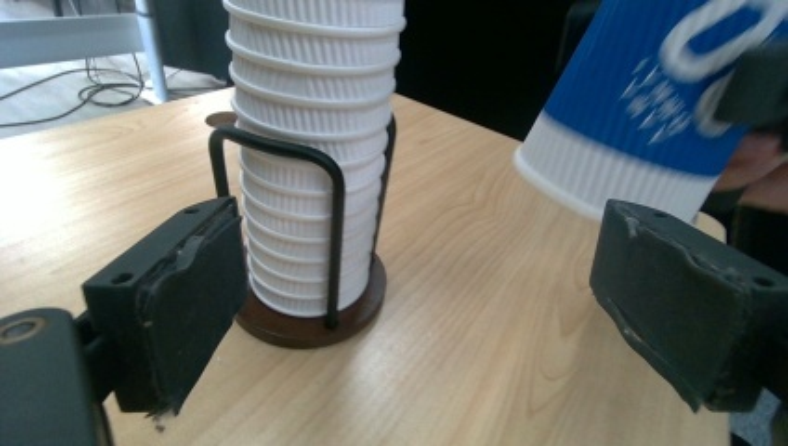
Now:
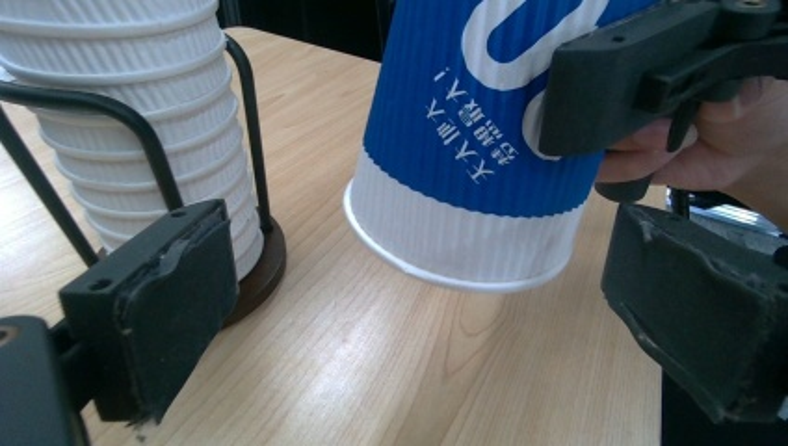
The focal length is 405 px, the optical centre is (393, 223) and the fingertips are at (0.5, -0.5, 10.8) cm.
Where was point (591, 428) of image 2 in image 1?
out of view
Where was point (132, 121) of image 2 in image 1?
[331, 168]
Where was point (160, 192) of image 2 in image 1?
[331, 223]
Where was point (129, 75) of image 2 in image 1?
[336, 135]
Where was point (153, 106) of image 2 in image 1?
[343, 159]
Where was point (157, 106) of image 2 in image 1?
[345, 159]
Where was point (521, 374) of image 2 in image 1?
[597, 421]
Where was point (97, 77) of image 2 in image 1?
[315, 135]
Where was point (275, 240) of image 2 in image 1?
[378, 272]
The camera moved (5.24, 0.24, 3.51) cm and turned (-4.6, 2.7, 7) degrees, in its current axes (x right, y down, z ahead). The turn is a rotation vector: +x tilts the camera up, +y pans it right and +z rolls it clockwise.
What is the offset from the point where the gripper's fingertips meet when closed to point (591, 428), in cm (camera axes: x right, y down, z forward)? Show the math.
Same point in image 1: out of view, so can't triangulate
Estimated depth: about 19.2 cm
Right of the camera = (x - centre x) * depth / focal length = (591 - 393) * 19.2 / 405 = 9.4 cm
Down from the camera = (y - centre y) * depth / focal length = (428 - 223) * 19.2 / 405 = 9.7 cm
Offset = (right, down, depth) - fingertips = (9.4, 9.7, 19.2) - (0.5, -0.5, 10.8) = (8.9, 10.2, 8.4) cm
If I closed now, would that point be between the fingertips? no
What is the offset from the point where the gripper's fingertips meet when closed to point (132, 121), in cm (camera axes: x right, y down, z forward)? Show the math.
Same point in image 1: (331, 168)
Lens distortion: small
With the camera's turn undone = (331, 168) rotated by (4.6, -2.7, -7) degrees = (302, 143)
Disparity in x = 302 - 132 = 170 px
Pixels from centre = 302 - 393 = -91 px
Depth = (focal length * move right - pixels from centre * move ahead) / disparity = (405 * 5.24 - (-91) * 3.51) / 170 = (2122.2 - (-319.41)) / 170 = 2441.61 / 170 = 14.4 cm
Right of the camera = (x - centre x) * depth / focal length = (132 - 393) * 14.4 / 405 = -9.3 cm
Down from the camera = (y - centre y) * depth / focal length = (121 - 223) * 14.4 / 405 = -3.6 cm
Offset = (right, down, depth) - fingertips = (-9.3, -3.6, 14.4) - (0.5, -0.5, 10.8) = (-9.8, -3.1, 3.6) cm
If I closed now, would that point be between the fingertips? no
